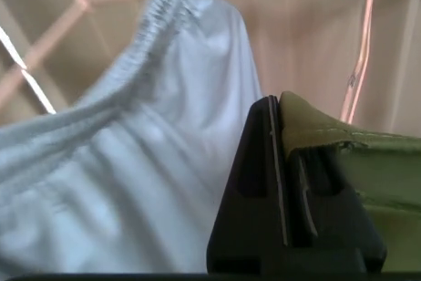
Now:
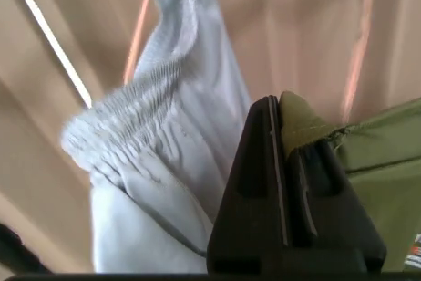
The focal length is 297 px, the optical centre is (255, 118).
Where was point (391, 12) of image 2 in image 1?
[396, 33]
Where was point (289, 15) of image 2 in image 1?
[283, 34]
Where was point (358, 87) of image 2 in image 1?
[359, 111]
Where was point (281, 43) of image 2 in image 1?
[274, 64]
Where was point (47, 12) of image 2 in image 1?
[6, 27]
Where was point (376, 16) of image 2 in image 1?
[380, 37]
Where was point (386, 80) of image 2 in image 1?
[390, 104]
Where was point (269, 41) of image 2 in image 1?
[261, 62]
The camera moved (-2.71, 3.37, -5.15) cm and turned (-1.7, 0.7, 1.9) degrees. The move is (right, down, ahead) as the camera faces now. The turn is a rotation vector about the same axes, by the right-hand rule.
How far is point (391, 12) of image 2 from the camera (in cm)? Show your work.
Match in image 1: (396, 33)
Lens distortion: small
Corrected for the turn = (396, 33) rotated by (1.7, -0.7, -1.9) degrees = (390, 19)
Disparity in y = 19 − 12 = 7 px, too small to triangulate
Depth ≈ 66.2 cm
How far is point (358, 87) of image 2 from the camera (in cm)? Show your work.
Match in image 1: (359, 111)
Lens distortion: small
Corrected for the turn = (359, 111) rotated by (1.7, -0.7, -1.9) degrees = (355, 99)
Disparity in y = 99 − 87 = 12 px
Pixels from centre = 99 − 118 = -19 px
Depth = (focal length × move down − pixels from centre × move ahead) / disparity = (297 × 3.37 − (-19) × (-5.15)) / 12 = (1000.89 − 97.85) / 12 = 903.04 / 12 = 75.3 cm
